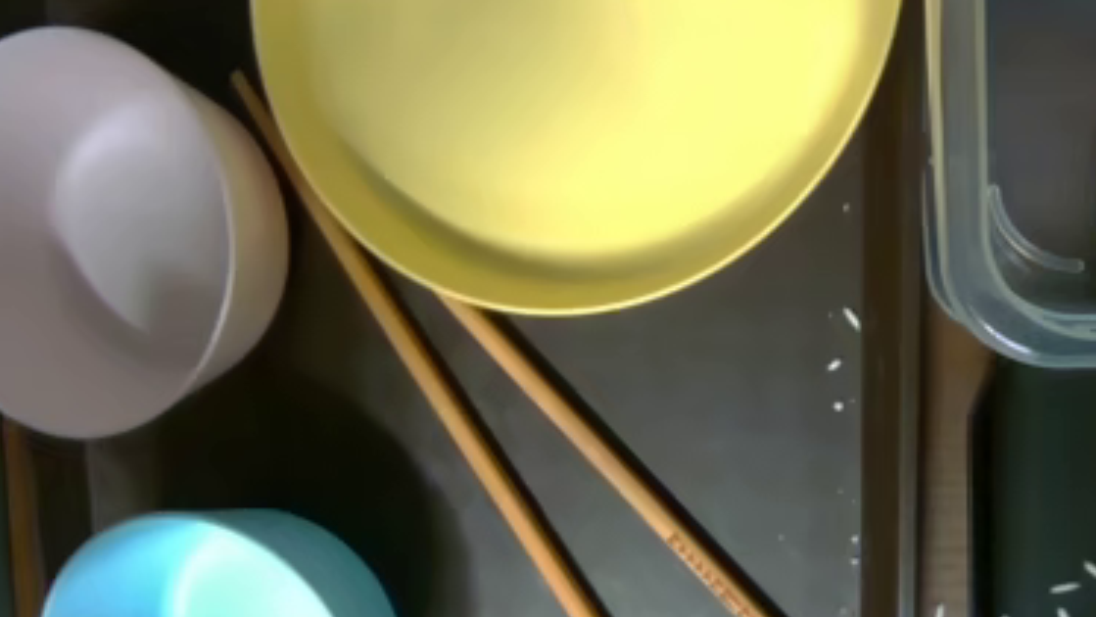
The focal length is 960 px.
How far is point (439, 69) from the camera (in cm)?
28.6
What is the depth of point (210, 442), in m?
0.328
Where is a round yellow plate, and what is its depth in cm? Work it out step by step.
Pixel: (577, 27)
Edges: (265, 82), (874, 82)
Size in the image = 874 − 265 = 609 px
Actual size ≈ 17.6 cm
Distance = focal length × actual size / size in the image = 960 × 17.6 / 609 = 27.7 cm
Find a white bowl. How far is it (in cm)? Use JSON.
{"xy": [95, 198], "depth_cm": 32.5}
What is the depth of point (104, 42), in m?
0.262
